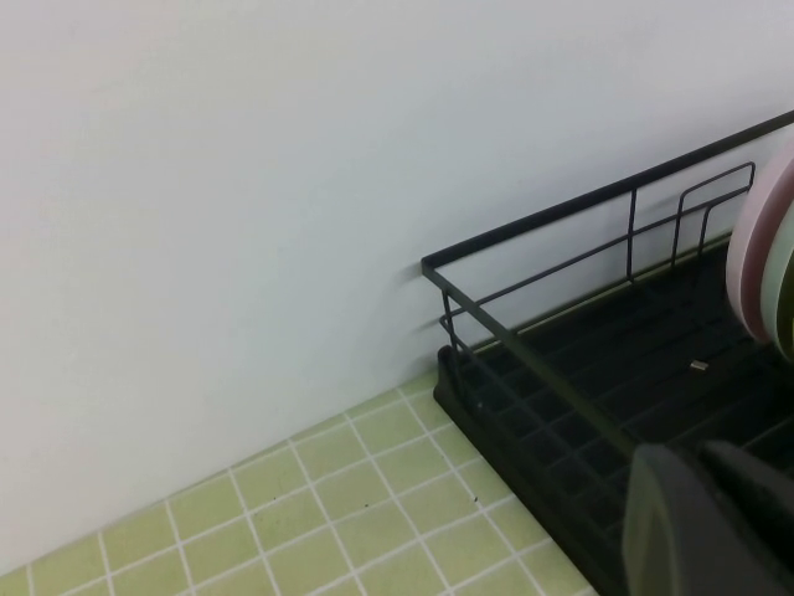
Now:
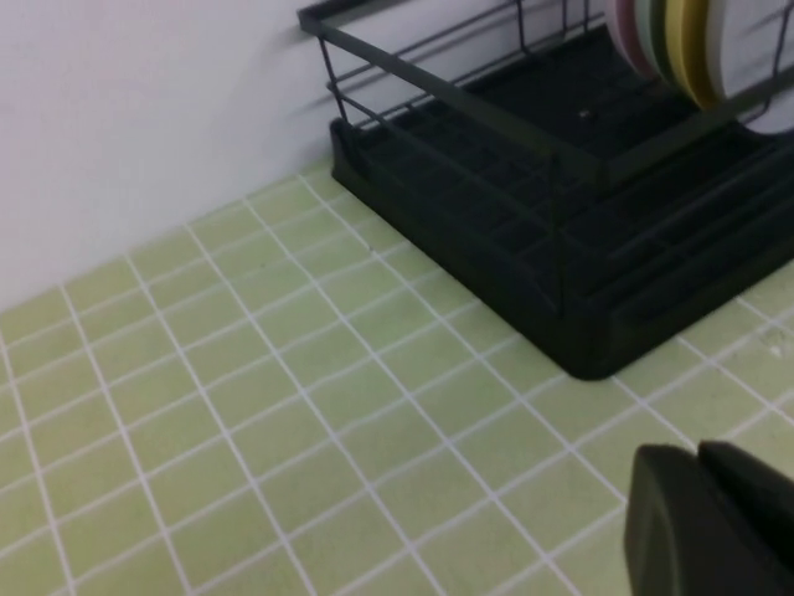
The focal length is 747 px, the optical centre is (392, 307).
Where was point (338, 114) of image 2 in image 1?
[448, 343]
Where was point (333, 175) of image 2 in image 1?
[435, 397]
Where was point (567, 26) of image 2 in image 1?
[678, 255]
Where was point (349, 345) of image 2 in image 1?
out of view
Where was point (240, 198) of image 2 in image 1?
[343, 414]
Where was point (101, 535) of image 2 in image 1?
out of view
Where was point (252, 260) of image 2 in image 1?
[355, 496]
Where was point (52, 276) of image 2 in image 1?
[159, 494]
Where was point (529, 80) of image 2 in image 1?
[634, 309]
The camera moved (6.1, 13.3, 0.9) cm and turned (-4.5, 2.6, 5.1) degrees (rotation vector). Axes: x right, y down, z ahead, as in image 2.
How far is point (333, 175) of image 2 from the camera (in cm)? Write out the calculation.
Match in image 1: (435, 397)
Lens distortion: small
Without the rotation = (435, 397) rotated by (4.5, -2.6, -5.1) degrees = (406, 335)
Parallax in y = 335 − 175 = 160 px
Pixels from centre = 335 − 307 = 28 px
Depth = (focal length × move down − pixels from centre × move ahead) / parallax = (747 × 13.3 − 28 × 0.9) / 160 = (9935.1 − 25.2) / 160 = 9909.9 / 160 = 61.9 cm
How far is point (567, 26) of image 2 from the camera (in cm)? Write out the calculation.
Match in image 1: (678, 255)
Lens distortion: small
Without the rotation = (678, 255) rotated by (4.5, -2.6, -5.1) degrees = (634, 173)
Parallax in y = 173 − 26 = 147 px
Pixels from centre = 173 − 307 = -134 px
Depth = (focal length × move down − pixels from centre × move ahead) / parallax = (747 × 13.3 − (-134) × 0.9) / 147 = (9935.1 − (-120.6)) / 147 = 10055.7 / 147 = 68.4 cm
